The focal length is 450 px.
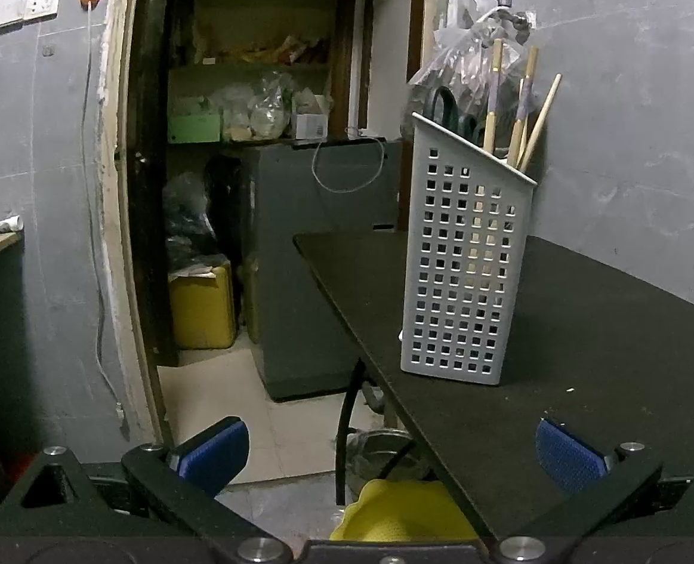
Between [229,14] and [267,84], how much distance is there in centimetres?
42.6

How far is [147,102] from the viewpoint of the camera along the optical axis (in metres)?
1.44

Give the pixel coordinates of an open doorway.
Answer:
(267, 139)

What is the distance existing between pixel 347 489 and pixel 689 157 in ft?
3.42

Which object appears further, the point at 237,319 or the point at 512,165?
the point at 237,319

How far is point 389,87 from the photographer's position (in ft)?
5.41

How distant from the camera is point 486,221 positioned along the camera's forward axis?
10.20 inches

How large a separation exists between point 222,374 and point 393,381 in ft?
4.99

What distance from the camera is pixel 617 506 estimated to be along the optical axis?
0.204ft

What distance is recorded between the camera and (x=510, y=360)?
12.99 inches

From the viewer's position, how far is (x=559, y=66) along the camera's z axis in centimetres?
71.7

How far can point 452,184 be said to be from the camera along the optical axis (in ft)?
0.85

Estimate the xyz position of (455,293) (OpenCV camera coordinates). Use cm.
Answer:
(6.9, 0.7, 28.3)

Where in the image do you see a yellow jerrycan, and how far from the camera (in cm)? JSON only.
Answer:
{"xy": [203, 308], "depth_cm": 178.8}

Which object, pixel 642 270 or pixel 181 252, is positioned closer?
pixel 642 270

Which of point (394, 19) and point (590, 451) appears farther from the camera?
point (394, 19)

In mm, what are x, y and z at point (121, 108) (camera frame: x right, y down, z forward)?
(-484, -372, 814)

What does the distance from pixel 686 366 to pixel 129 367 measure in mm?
1049

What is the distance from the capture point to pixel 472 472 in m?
0.21
